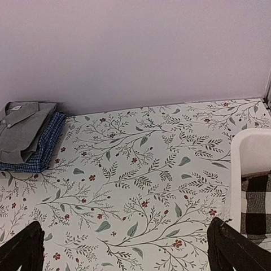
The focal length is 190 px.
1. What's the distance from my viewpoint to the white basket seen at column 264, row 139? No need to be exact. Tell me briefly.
Looks like 227 millimeters.
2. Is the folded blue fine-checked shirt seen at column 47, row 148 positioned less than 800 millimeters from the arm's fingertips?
yes
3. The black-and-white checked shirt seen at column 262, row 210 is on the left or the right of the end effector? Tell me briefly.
Right!
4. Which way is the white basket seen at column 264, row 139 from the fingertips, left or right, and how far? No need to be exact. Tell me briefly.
Close to 205 millimeters to the right.
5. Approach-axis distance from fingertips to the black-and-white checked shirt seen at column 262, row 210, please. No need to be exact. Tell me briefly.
Around 102 millimeters forward.
